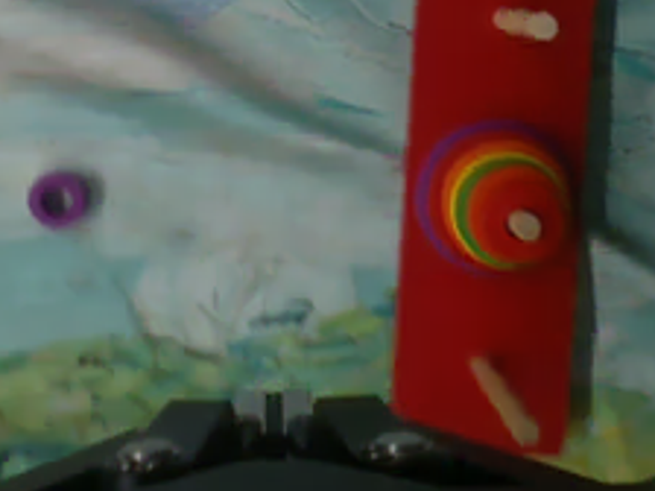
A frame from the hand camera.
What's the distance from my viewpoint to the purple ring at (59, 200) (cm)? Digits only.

45.1

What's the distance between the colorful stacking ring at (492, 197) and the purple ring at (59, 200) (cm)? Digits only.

14.7

